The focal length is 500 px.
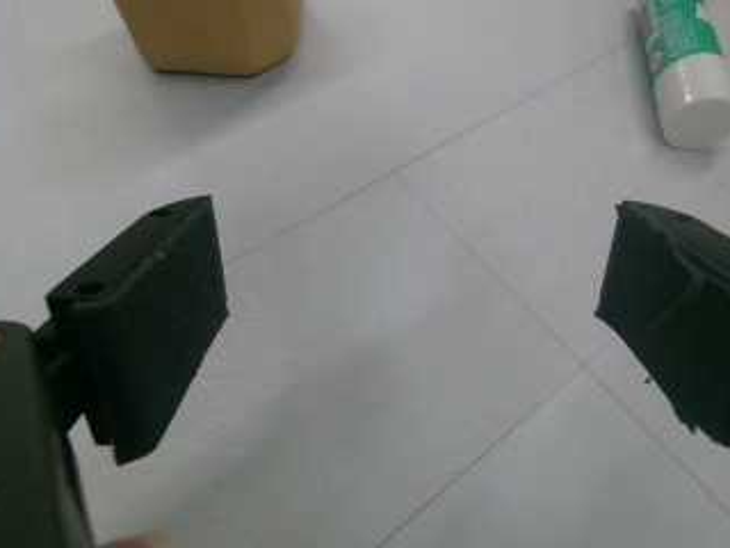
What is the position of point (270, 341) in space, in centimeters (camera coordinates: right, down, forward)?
(-2.8, 2.0, 14.7)

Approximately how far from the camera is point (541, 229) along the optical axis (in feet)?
0.56

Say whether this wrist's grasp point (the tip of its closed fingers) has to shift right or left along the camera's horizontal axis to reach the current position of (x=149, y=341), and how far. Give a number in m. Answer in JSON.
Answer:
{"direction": "left", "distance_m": 0.041}

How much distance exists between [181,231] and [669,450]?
0.449ft

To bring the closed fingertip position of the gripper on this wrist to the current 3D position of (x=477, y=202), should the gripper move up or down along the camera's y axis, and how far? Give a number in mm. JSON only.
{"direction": "up", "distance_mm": 21}

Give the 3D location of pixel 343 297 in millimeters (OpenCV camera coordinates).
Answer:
(-7, 7, 155)

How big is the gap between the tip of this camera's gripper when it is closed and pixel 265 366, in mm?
60

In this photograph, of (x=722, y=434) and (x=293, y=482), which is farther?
(x=293, y=482)

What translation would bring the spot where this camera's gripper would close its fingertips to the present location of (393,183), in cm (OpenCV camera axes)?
(0.2, -2.8, 7.2)

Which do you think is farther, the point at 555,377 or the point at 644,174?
the point at 644,174

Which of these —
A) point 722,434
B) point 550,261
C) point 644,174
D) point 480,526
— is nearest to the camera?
point 722,434

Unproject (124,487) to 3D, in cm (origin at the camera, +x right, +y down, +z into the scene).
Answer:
(-6.1, 5.4, 12.6)

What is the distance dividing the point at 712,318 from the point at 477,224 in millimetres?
102

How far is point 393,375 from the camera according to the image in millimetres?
142

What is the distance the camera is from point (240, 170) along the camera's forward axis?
0.18 m

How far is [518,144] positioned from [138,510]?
173 mm

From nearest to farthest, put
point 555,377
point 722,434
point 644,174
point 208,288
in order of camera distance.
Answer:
point 722,434 < point 208,288 < point 555,377 < point 644,174

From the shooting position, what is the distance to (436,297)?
0.16 m

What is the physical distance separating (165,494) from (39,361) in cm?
7.5

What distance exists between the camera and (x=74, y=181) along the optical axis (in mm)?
176

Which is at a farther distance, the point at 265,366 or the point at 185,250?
the point at 265,366

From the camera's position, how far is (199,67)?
0.649 ft

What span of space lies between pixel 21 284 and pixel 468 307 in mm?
138

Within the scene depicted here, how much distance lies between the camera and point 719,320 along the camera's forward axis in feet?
0.23

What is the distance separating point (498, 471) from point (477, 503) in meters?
0.01

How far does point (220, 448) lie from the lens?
0.13m

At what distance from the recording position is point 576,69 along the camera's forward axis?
21.5cm
